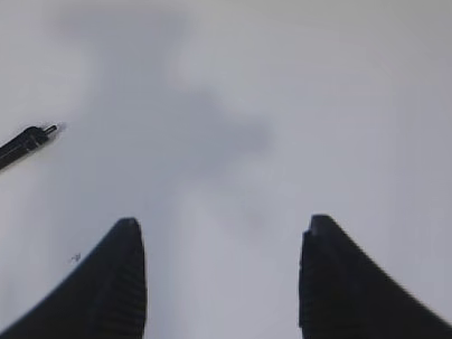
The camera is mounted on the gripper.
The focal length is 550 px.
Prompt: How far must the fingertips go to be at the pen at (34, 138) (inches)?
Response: Around 12.4 inches, I'd say.

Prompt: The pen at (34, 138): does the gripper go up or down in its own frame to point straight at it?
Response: The gripper should go down.

